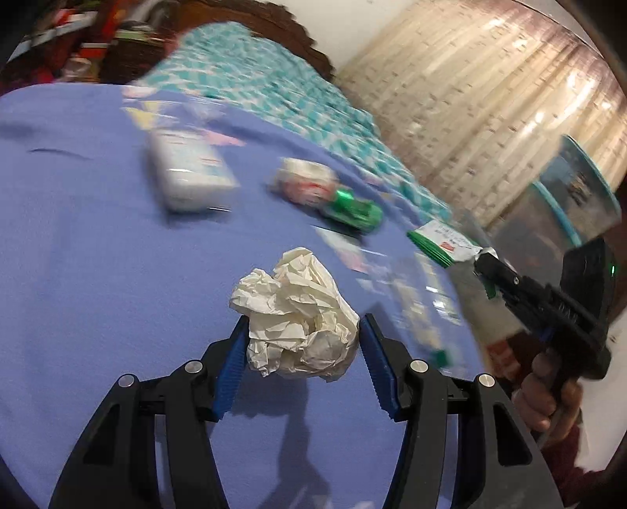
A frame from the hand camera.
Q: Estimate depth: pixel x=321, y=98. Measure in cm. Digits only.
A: 151.9
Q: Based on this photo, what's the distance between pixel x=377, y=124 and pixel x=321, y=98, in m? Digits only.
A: 0.489
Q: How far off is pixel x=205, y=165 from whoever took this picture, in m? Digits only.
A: 0.186
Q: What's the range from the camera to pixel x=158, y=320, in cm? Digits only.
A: 12.3
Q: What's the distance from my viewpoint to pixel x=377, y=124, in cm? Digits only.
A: 162.4
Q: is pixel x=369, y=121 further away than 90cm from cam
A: Yes.
